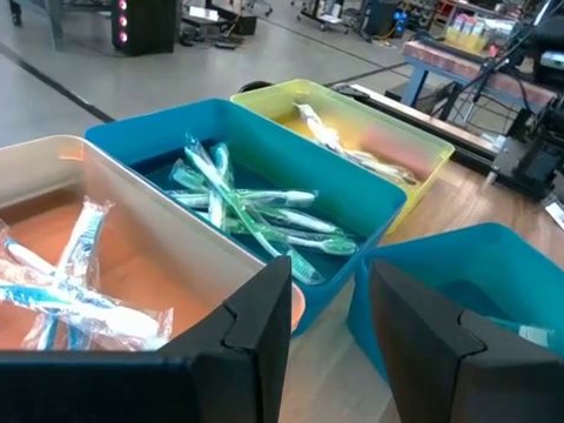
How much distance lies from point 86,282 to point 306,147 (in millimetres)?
248

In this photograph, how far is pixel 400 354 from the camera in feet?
0.264

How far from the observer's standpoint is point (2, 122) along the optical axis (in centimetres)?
203.1

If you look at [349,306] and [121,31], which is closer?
[349,306]

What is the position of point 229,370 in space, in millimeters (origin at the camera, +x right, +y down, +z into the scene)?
(-6, 20, 47)

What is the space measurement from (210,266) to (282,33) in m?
5.256

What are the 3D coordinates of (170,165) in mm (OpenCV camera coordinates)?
(-123, -52, 428)

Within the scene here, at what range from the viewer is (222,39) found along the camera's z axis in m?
4.068

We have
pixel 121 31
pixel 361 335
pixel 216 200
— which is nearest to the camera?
pixel 361 335

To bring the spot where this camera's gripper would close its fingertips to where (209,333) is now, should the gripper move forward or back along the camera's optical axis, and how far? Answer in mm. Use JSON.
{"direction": "back", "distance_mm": 44}

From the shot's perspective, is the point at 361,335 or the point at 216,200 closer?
the point at 361,335

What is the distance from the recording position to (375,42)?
17.065 feet

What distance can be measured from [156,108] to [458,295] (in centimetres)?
250.1

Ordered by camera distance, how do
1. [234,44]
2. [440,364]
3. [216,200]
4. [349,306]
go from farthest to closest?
[234,44] → [216,200] → [349,306] → [440,364]

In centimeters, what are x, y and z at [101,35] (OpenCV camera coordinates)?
(-162.7, -158.6, 347.8)

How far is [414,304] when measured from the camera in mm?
74

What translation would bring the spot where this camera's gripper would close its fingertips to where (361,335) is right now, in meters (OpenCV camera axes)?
(0.047, 0.075, 0.178)

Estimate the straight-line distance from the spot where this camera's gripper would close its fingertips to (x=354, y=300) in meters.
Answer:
0.185

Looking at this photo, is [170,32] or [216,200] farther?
[170,32]

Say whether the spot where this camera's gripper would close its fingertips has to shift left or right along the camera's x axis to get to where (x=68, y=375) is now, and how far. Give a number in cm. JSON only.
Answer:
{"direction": "left", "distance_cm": 3.3}

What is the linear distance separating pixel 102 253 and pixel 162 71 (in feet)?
10.186

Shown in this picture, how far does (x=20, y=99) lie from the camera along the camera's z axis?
227.5 cm

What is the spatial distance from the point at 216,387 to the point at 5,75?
3126mm

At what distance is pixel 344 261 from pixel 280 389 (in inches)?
11.00

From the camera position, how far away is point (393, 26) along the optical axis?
17.432 feet

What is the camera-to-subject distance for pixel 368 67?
430.7cm

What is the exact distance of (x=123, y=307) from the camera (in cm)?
23.3
